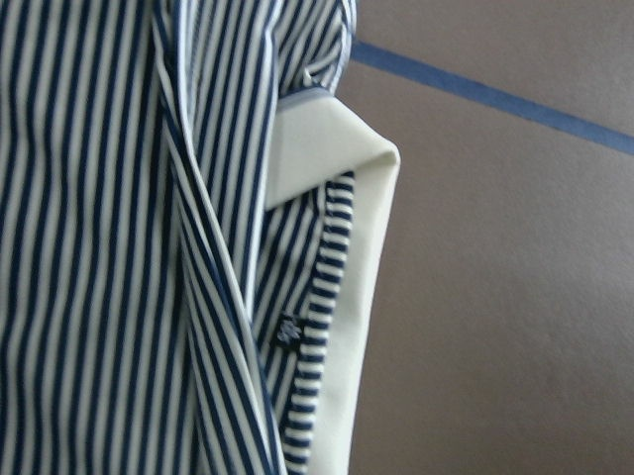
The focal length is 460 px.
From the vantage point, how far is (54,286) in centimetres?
16.4

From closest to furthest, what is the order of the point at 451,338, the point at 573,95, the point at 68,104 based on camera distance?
the point at 68,104 < the point at 451,338 < the point at 573,95

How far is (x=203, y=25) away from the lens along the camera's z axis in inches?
7.11

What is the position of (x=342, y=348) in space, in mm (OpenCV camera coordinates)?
(10, 48, 194)

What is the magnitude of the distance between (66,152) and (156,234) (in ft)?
0.137

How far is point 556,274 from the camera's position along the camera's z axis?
24.1cm

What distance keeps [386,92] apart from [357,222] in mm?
67

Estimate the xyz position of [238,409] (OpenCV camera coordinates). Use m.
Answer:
(-0.028, 0.062, 0.163)

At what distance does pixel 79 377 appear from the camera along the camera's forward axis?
163 millimetres

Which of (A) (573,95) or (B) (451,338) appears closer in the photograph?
(B) (451,338)

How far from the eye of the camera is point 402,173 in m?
0.216

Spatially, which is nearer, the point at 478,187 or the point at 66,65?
the point at 66,65

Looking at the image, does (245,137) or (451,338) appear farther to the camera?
(451,338)

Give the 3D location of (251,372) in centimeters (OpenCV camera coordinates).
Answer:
(-2.4, 5.0, 16.6)

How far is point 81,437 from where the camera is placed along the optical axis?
163mm

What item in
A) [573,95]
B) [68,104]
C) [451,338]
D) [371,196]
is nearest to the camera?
[68,104]

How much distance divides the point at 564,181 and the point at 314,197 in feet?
0.466

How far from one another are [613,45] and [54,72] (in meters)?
0.284

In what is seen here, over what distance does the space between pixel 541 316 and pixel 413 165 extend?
104 millimetres

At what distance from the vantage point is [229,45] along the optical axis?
18.0 cm

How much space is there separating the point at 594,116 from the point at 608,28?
0.054m

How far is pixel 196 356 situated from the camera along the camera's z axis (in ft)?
0.549

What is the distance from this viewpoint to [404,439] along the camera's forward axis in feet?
0.693
